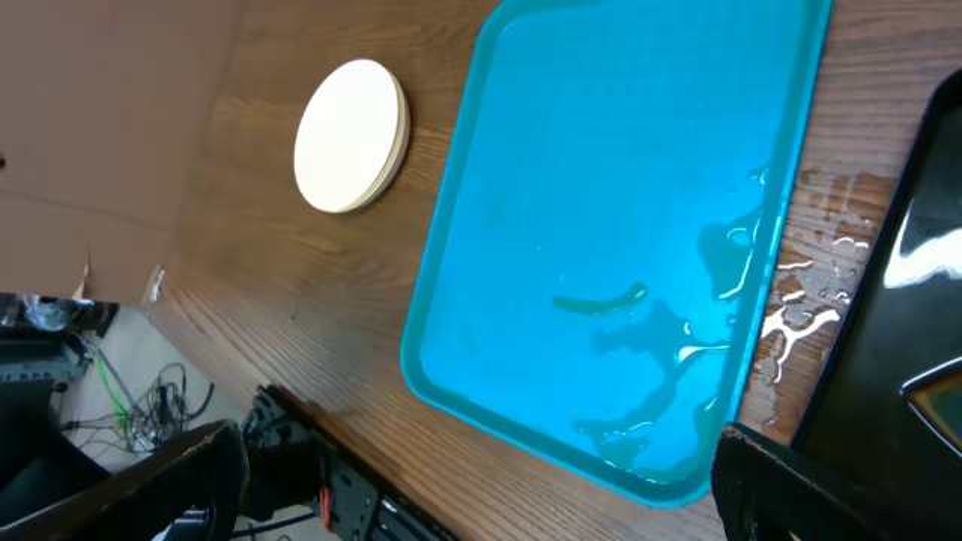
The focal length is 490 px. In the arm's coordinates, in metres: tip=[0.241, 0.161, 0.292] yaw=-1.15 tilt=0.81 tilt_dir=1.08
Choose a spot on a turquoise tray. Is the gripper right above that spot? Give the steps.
Turquoise tray: at (618, 241)
Where the gripper would land: (710, 384)
Offset right in the picture ~ -0.060 m
Offset up in the picture ~ 0.112 m
Picture right, in the arm's axes = (cos(yaw), sin(yaw)) = (cos(-1.15), sin(-1.15)) = (0.408, -0.913)
Picture up, in the arm's axes = (-sin(yaw), cos(yaw)) = (0.913, 0.408)
Move = offset right * picture right + offset up * picture up = -0.060 * (0.408, -0.913) + 0.112 * (0.913, 0.408) = (0.078, 0.100) m
Goal = tip + move = (0.241, 0.161) + (0.078, 0.100) = (0.319, 0.261) m
Length of the move = sqrt(0.078**2 + 0.100**2) = 0.127 m
Lined up (within 0.02 m)? 0.127 >= 0.02, so no
